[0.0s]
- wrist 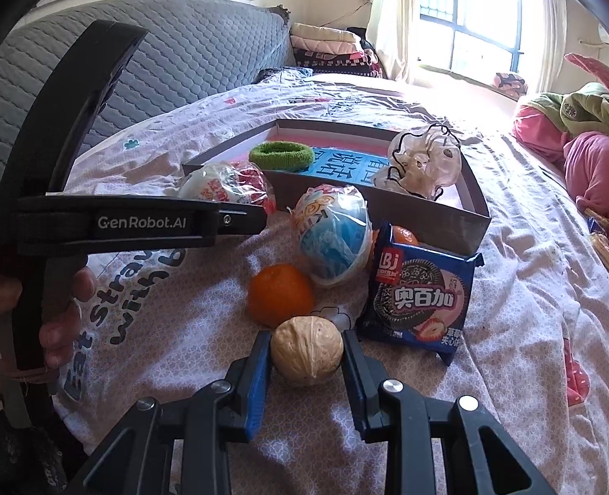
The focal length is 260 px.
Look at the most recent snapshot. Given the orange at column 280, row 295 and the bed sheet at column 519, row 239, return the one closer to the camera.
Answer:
The orange.
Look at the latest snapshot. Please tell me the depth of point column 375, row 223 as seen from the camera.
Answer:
7.9 inches.
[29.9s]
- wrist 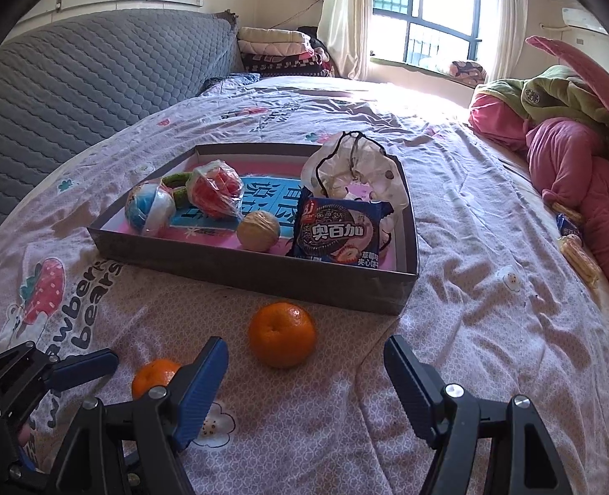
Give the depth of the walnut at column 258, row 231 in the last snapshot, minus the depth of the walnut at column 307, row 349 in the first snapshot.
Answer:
3.5 inches.
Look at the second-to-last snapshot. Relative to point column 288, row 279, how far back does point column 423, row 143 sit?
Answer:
3.4 inches.
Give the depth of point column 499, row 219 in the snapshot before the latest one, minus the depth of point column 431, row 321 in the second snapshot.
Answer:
2.7 inches.
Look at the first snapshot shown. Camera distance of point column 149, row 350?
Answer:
4.9 inches.
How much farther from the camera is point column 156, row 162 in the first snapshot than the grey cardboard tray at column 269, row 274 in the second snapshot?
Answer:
6.7 inches.
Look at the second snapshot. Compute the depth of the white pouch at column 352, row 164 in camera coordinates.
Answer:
8.2 inches.
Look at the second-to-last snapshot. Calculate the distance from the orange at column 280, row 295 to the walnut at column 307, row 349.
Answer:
1.8 inches.
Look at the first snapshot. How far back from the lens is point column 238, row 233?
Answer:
5.6 inches.
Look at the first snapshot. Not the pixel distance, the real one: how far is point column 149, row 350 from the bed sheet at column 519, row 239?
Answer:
13.3 inches.
